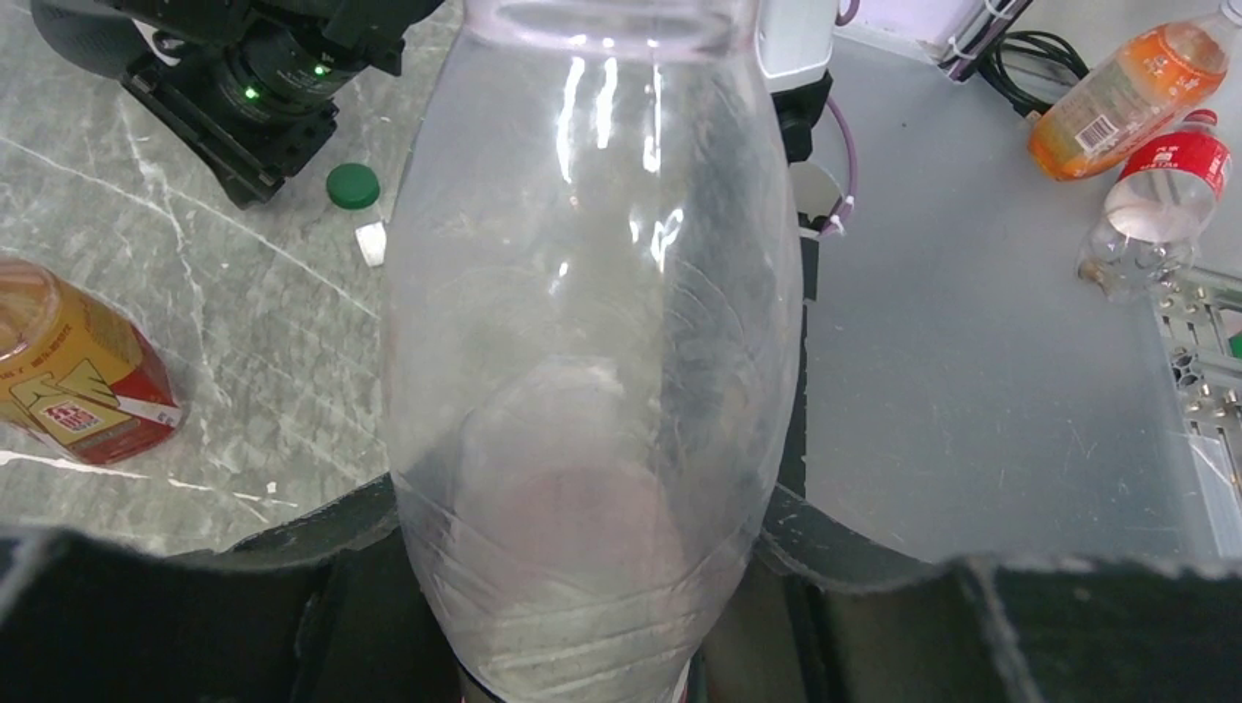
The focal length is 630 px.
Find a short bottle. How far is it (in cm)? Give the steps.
Pixel: (1157, 79)
Opposite edges: (1117, 53), (1170, 123)
Span in the image = sqrt((1170 - 1117)**2 + (123 - 53)**2) = 88 px
Physical span ~ 8.7 cm
Depth = focal length * physical span / span in the image = 630 * 8.7 / 88 = 62.3 cm
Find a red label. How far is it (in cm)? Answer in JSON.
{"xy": [1188, 153], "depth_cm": 64.0}
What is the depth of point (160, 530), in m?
0.396
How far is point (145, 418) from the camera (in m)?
0.387
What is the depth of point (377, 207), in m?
0.521
